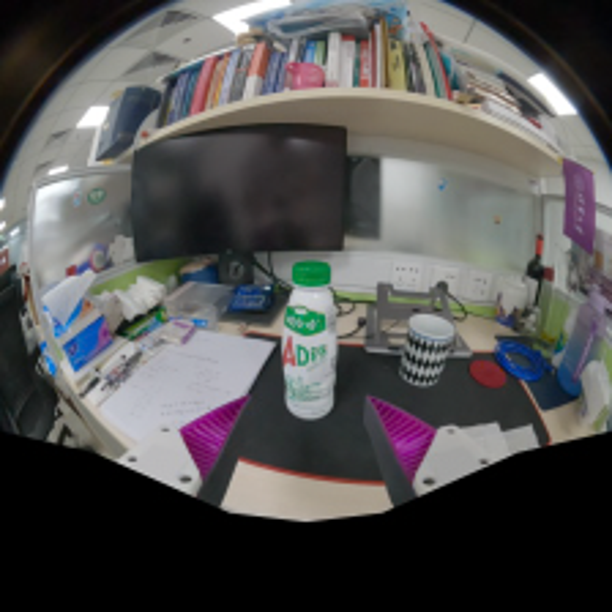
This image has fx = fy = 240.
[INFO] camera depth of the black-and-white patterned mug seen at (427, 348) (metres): 0.32
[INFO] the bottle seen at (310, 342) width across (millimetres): 55
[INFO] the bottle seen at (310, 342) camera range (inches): 9
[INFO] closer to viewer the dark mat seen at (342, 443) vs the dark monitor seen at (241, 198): dark mat
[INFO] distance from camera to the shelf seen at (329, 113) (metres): 0.37
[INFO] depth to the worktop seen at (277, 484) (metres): 0.20
